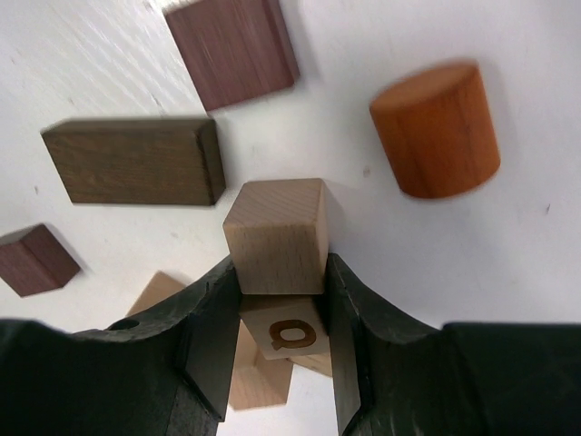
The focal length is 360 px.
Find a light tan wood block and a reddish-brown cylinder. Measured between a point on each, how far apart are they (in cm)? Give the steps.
Light tan wood block: at (275, 224), depth ≈ 11.0 cm
Reddish-brown cylinder: at (432, 122), depth ≈ 8.8 cm
Gap in the image plane ≈ 4.8 cm
Depth gap = 11.0 - 8.8 = 2.2 cm
Straight-line distance = √(gap in the image plane² + depth gap²) = √(4.8² + 2.2²) = 5.3 cm
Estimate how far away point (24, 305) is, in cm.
20.5
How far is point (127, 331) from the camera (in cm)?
6.8
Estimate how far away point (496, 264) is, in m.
0.139
